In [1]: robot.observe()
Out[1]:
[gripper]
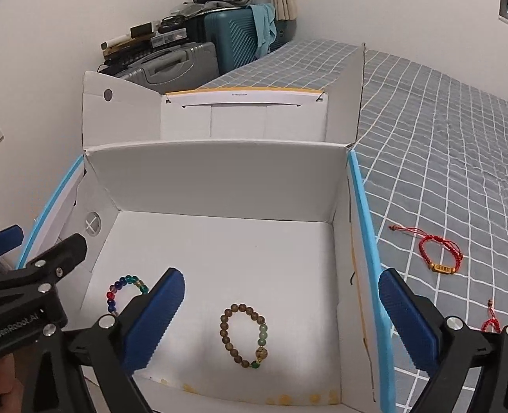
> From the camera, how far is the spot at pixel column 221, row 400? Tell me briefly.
17.7 cm.
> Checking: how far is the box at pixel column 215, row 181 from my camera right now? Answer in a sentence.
The box at pixel column 215, row 181 sits about 27.9 cm away.
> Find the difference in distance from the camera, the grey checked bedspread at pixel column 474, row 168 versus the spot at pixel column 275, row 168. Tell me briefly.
About 12.1 cm.
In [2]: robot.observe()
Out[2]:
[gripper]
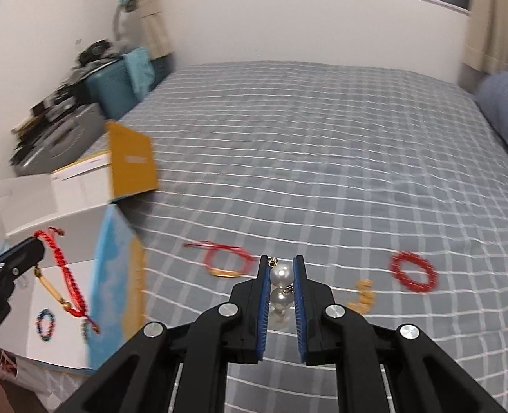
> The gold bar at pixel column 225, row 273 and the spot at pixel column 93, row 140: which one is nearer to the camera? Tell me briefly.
the gold bar at pixel column 225, row 273
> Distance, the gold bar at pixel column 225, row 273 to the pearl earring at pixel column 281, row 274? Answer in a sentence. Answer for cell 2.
I'd say 24.5 cm.
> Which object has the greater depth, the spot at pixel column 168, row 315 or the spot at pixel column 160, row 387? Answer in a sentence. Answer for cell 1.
The spot at pixel column 160, row 387 lies farther out.
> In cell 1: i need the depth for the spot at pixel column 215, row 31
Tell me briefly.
Depth: 75.5 cm.
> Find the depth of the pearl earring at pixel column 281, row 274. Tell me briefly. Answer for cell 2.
11.6 cm.
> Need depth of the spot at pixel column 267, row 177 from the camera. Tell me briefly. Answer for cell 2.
50.0 cm from the camera.
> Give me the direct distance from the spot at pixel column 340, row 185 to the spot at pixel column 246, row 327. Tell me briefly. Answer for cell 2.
roughly 42.9 cm
